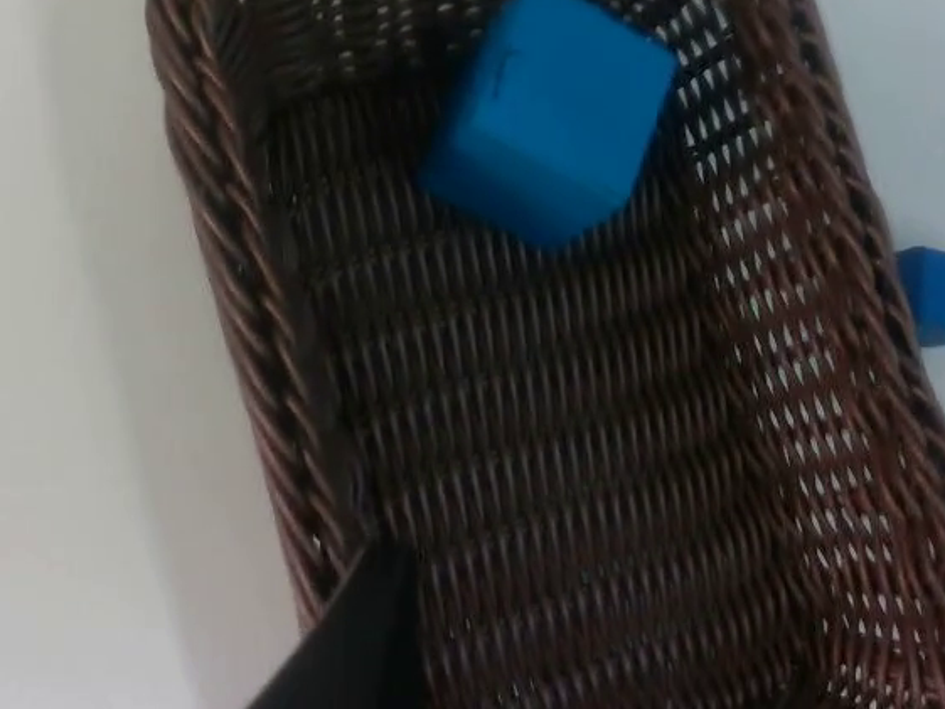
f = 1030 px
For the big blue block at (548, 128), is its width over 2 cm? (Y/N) Y
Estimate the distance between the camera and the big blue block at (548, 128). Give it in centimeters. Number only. 27.4
